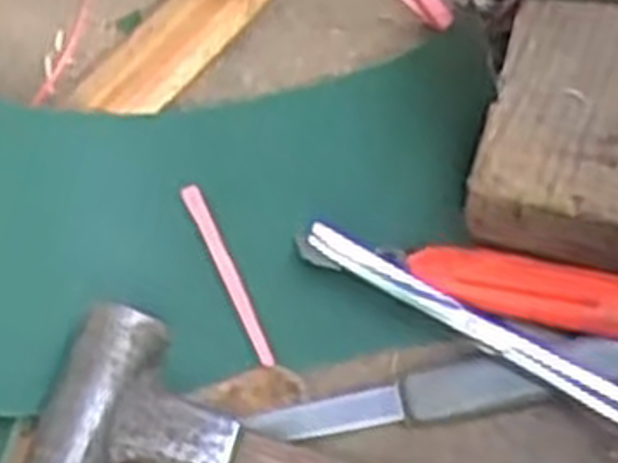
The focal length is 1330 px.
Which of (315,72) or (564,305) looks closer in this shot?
(564,305)

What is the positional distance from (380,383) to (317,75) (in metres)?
0.167

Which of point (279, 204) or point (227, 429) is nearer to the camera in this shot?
point (227, 429)

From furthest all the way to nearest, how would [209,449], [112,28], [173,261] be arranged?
[112,28]
[173,261]
[209,449]

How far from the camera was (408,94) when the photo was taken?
65.3cm

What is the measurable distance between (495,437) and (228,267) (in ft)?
0.487

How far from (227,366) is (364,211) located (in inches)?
3.97

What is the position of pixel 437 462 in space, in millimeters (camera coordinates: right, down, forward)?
(57, 102, 590)

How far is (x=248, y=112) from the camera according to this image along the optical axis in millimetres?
666

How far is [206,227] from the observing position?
25.30 inches

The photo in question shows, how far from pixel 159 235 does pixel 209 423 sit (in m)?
0.110

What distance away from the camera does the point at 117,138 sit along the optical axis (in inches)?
25.61

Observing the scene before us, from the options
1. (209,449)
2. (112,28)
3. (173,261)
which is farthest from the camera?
(112,28)

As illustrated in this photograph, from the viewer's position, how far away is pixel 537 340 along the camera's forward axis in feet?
1.951

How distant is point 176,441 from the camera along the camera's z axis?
56.5cm

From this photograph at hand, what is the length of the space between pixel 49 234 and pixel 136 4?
15.4 cm

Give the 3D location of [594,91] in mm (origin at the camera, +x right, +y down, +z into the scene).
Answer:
(127, -63, 590)

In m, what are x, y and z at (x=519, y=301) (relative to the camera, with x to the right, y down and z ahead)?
(0.095, 0.032, 0.598)

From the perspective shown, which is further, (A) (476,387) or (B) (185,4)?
(B) (185,4)

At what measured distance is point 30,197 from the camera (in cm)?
62.2

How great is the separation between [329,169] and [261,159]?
3.5 cm

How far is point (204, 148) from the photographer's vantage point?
658 millimetres

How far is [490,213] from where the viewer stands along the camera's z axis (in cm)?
59.4
